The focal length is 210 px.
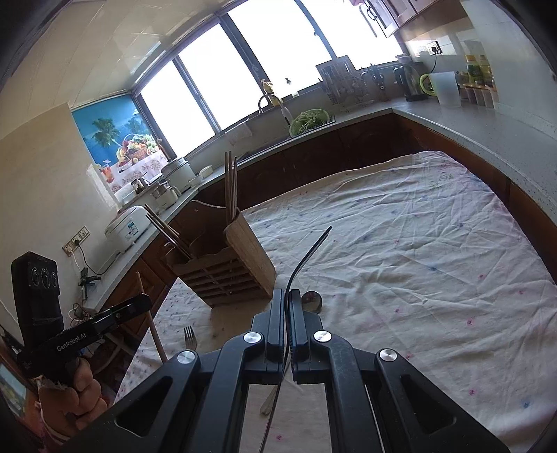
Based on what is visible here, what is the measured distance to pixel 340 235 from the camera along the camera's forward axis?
38.4 centimetres

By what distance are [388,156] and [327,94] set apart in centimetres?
62.8

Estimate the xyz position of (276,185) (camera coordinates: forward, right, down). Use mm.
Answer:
(1371, -40, -347)

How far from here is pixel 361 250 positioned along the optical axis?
32.9 centimetres

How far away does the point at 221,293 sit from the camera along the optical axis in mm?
358

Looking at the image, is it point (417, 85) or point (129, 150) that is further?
point (129, 150)

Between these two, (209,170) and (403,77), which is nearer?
(403,77)

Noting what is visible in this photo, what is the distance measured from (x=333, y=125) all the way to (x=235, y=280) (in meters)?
1.067

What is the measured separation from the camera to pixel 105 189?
1.248 metres

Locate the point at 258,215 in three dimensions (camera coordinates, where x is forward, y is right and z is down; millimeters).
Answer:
(613, -72, -69)

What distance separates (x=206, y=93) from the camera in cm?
168.0

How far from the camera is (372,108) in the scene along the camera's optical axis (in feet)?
3.453

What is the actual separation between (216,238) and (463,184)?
482 mm

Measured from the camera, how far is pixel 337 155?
1165 mm

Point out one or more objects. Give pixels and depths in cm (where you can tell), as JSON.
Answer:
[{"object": "spoon", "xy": [312, 300], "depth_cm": 28.6}, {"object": "fork", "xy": [306, 258]}]

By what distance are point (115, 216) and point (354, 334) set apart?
1.802m

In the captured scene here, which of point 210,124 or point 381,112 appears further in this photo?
point 210,124

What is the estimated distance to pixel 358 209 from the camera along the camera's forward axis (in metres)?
0.419
